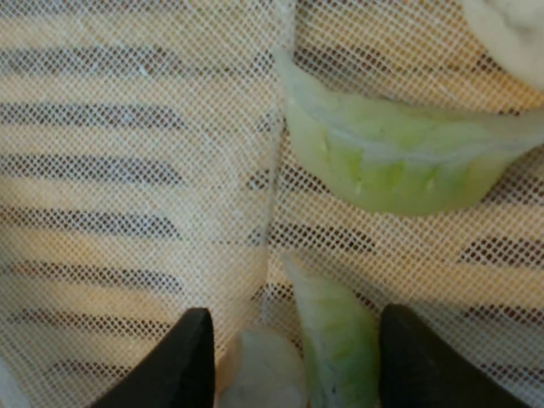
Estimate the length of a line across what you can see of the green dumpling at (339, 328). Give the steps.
Physical size ~ 1.8 cm
Edge pixels: (302, 336), (378, 321)
Apparent size = sqrt((378 - 302)**2 + (336 - 321)**2) = 77 px
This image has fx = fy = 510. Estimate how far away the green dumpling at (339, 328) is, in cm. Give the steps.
Depth = focal length * physical size / apparent size = 510 * 1.8 / 77 = 11.9 cm
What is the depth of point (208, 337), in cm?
10.6
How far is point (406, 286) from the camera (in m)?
0.115
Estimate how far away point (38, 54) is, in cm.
12.8
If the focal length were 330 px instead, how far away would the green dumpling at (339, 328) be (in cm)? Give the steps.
Depth = focal length * physical size / apparent size = 330 * 1.8 / 77 = 7.7 cm
